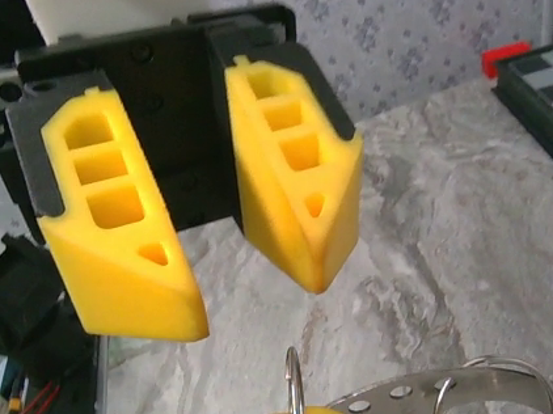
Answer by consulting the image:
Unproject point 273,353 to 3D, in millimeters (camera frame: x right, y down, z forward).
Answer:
(-3, 134, 460)

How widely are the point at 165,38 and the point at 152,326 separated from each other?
0.276 ft

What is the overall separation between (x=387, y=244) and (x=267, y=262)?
0.427 ft

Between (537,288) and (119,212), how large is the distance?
1.367ft

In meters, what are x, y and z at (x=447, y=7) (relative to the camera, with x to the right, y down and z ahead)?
(0.246, -0.286, 0.746)

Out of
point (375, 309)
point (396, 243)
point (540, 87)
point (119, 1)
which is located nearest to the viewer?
point (119, 1)

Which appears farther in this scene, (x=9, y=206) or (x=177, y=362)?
(x=9, y=206)

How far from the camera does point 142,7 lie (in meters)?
0.154

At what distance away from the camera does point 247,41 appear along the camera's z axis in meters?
0.148

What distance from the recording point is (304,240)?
113mm

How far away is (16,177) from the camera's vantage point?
153 millimetres

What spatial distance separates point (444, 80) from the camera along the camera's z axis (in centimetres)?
80.6

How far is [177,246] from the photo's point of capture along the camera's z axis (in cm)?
10.7

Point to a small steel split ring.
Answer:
(294,385)

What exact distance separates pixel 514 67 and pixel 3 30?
2.028 feet

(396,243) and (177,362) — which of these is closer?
(177,362)

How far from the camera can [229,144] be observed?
0.158m

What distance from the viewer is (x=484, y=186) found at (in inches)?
21.98
